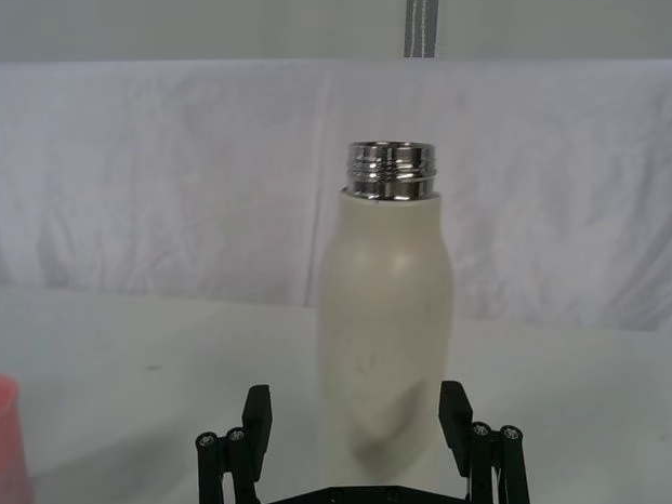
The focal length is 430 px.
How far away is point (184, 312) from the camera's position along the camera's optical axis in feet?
1.793

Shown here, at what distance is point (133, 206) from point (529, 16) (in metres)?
0.677

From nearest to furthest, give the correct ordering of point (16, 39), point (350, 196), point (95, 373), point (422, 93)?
point (350, 196) < point (95, 373) < point (422, 93) < point (16, 39)

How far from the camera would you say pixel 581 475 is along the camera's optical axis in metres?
0.291

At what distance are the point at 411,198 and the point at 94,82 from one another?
1.882 feet

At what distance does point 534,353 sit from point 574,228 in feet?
0.613

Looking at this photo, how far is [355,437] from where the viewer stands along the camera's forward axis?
0.664ft

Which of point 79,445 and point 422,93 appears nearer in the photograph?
point 79,445

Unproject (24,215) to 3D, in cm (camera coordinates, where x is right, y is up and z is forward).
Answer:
(-47.6, 5.5, 64.9)

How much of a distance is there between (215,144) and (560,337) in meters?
0.490

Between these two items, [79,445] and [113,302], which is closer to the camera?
[79,445]

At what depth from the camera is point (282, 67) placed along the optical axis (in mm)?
533

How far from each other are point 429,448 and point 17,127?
697 millimetres

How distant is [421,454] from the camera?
0.688 ft

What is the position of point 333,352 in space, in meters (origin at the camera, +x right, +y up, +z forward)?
(-0.001, -0.047, 0.199)

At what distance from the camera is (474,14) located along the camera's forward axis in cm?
68.8

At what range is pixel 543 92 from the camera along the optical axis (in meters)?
0.498

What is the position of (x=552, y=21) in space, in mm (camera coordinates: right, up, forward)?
(342, 366, 671)

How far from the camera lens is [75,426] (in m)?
0.340

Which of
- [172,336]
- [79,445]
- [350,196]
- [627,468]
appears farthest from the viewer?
[172,336]

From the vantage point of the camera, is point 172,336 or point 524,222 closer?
point 172,336

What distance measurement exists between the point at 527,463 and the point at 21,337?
530 millimetres

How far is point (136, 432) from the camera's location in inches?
13.15
